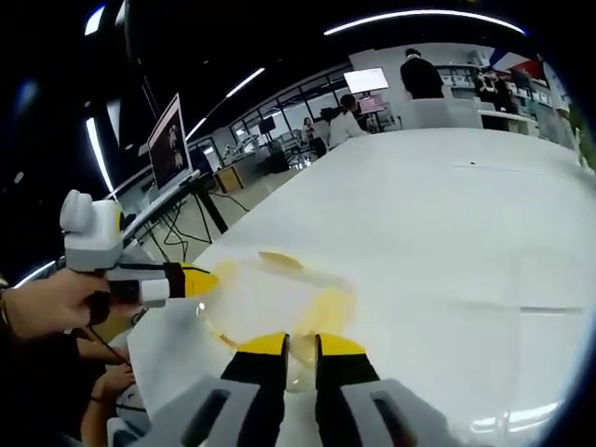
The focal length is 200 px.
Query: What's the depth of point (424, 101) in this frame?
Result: About 25.0 inches.
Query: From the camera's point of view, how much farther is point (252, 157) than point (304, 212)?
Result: About 157.5 inches.
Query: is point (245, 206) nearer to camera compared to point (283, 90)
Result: Yep.
